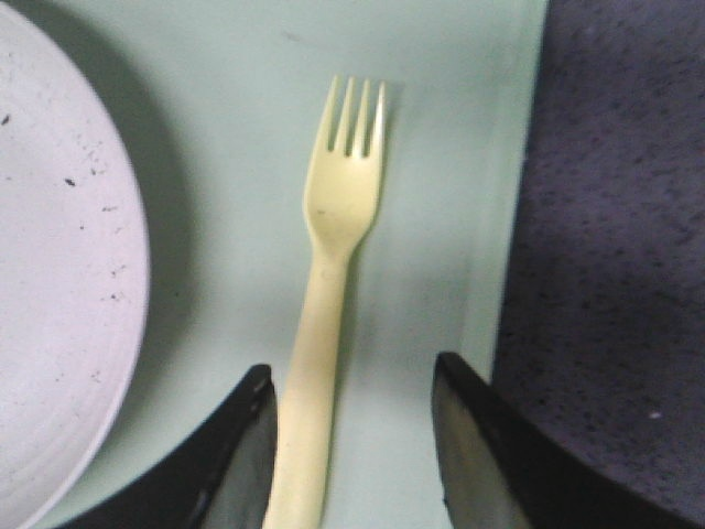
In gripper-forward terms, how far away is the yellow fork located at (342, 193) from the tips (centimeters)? Approximately 8.1 cm.
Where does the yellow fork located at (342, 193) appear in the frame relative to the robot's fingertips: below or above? Above.
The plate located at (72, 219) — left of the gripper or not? Yep.
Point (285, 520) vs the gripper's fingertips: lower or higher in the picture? Lower.
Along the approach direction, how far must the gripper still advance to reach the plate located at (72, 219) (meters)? Roughly 0.082 m.
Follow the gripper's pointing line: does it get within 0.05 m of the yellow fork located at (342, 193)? Yep.
